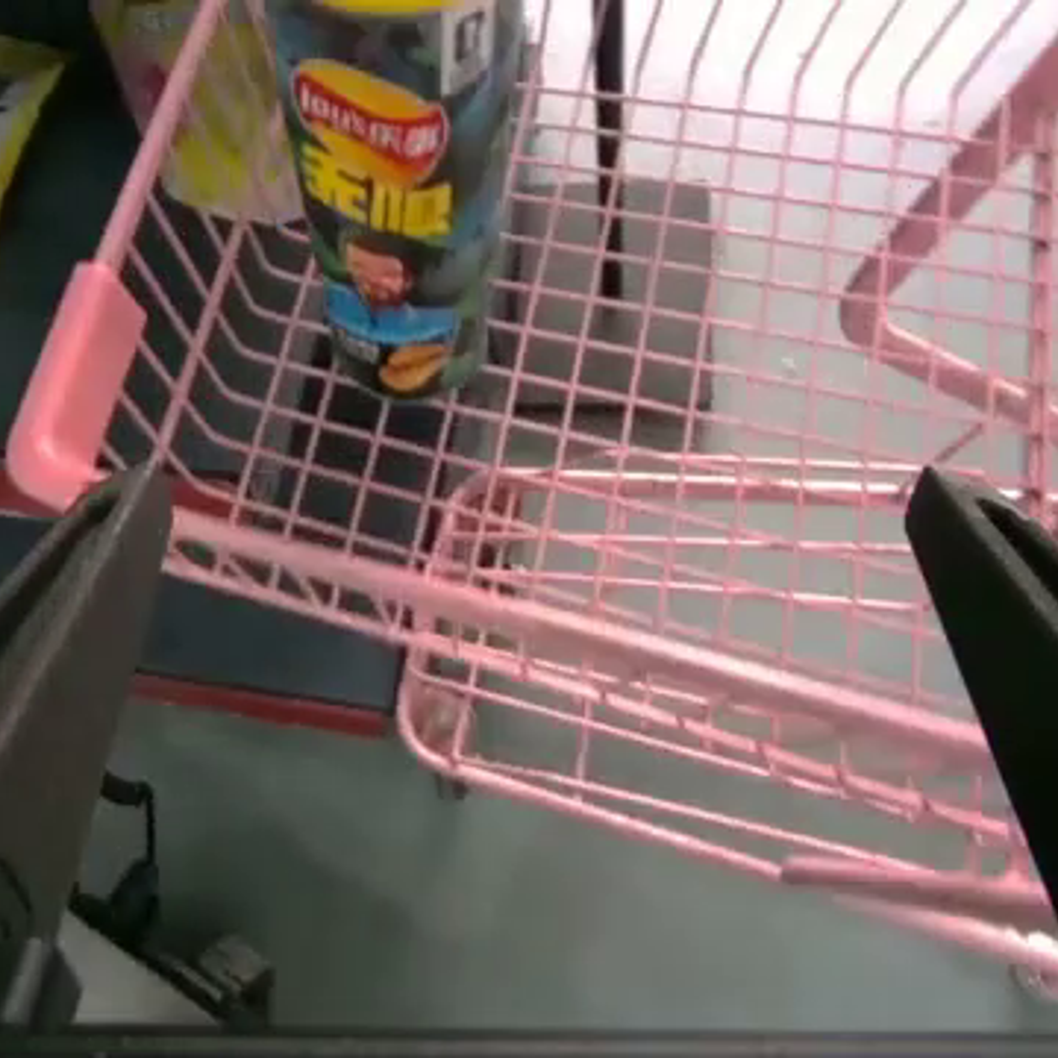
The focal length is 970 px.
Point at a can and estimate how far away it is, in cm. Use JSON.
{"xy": [395, 69], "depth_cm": 23.9}
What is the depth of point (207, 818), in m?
0.98
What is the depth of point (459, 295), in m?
0.34
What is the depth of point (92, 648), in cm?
9.7
